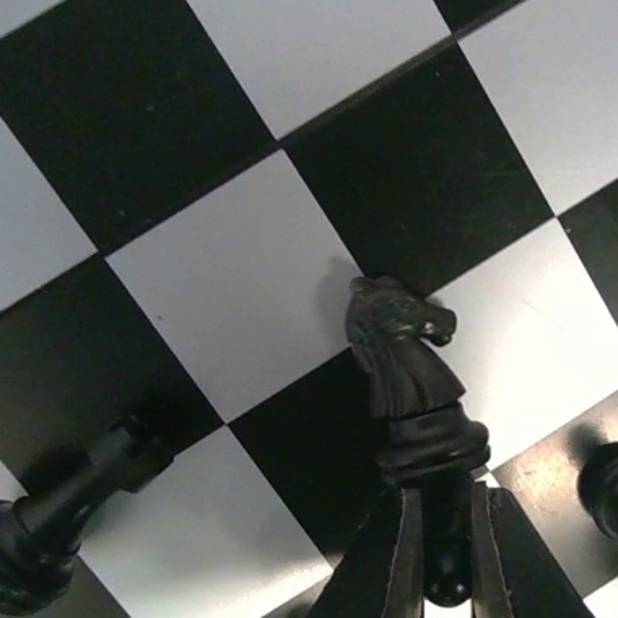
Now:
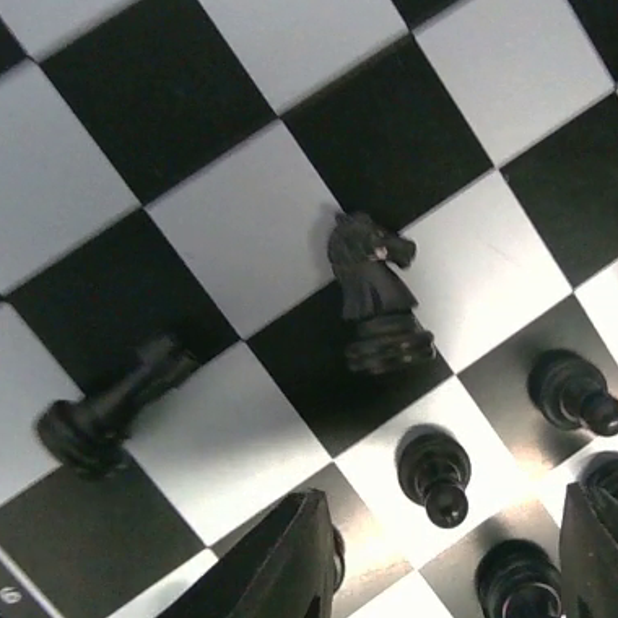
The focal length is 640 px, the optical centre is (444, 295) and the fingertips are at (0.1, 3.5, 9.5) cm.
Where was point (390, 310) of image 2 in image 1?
[433, 406]
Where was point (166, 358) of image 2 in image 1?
[121, 457]
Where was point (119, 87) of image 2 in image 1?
[71, 99]
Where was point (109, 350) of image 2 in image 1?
[58, 433]
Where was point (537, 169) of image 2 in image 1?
[607, 220]
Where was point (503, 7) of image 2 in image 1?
[574, 8]
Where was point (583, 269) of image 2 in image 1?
out of view
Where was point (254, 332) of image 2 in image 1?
[240, 414]
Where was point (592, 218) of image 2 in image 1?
out of view
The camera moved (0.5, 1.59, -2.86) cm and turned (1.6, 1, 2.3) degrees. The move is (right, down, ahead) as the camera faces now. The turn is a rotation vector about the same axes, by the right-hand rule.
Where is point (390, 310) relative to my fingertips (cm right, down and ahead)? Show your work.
Same point in image 1: (433, 406)
Lens distortion: small
Without the rotation = (433, 406) rotated by (-1.6, -1, -2.3) degrees = (427, 425)
Parallax in y = 425 - 310 = 115 px
Pixels from centre = 425 - 295 = 130 px
Depth = (focal length · move down - pixels from centre · move ahead) / parallax = (640 · 1.59 - 130 · (-2.86)) / 115 = (1017.6 - (-371.8)) / 115 = 1389.4 / 115 = 12.1 cm
Right of the camera = (x - centre x) · depth / focal length = (390 - 444) · 12.1 / 640 = -1.0 cm
Down from the camera = (y - centre y) · depth / focal length = (310 - 295) · 12.1 / 640 = 0.3 cm
Offset = (right, down, depth) - fingertips = (-1.0, 0.3, 12.1) - (0.1, 3.5, 9.5) = (-1.1, -3.2, 2.6) cm
Would closing now pinch that exact spot? no
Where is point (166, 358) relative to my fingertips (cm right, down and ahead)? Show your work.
Same point in image 1: (121, 457)
Lens distortion: small
Without the rotation = (121, 457) rotated by (-1.6, -1, -2.3) degrees = (112, 491)
Parallax in y = 491 - 358 = 133 px
Pixels from centre = 491 - 295 = 196 px
Depth = (focal length · move down - pixels from centre · move ahead) / parallax = (640 · 1.59 - 196 · (-2.86)) / 133 = (1017.6 - (-560.56)) / 133 = 1578.16 / 133 = 11.9 cm
Right of the camera = (x - centre x) · depth / focal length = (166 - 444) · 11.9 / 640 = -5.2 cm
Down from the camera = (y - centre y) · depth / focal length = (358 - 295) · 11.9 / 640 = 1.2 cm
Offset = (right, down, depth) - fingertips = (-5.2, 1.2, 11.9) - (0.1, 3.5, 9.5) = (-5.3, -2.3, 2.4) cm
Would closing now pinch that exact spot? no
